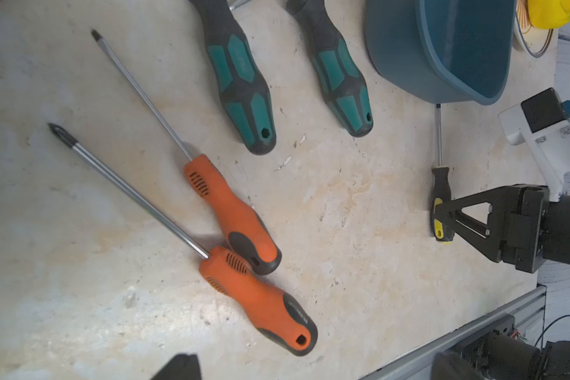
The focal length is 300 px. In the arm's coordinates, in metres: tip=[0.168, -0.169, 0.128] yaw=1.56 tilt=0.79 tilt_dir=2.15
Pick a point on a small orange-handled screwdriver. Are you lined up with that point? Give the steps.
Small orange-handled screwdriver: pixel (274, 311)
Where the gripper would land, going straight down: (186, 269)
Offset right in the picture ≈ 0.046 m
Offset up in the picture ≈ -0.029 m
Picture right, in the arm's axes = (cos(yaw), sin(yaw)) = (cos(1.56), sin(1.56)) = (0.011, 1.000)
Picture up, in the arm's axes = (-sin(yaw), cos(yaw)) = (-1.000, 0.011)
Move = offset right * picture right + offset up * picture up = 0.046 * (0.011, 1.000) + (-0.029) * (-1.000, 0.011) = (0.030, 0.046) m
New position = tip + move = (0.168, -0.169) + (0.030, 0.046) = (0.198, -0.123) m
Distance to move = sqrt(0.030^2 + 0.046^2) = 0.055 m
Lined up (within 0.02 m)? 0.055 >= 0.02, so no
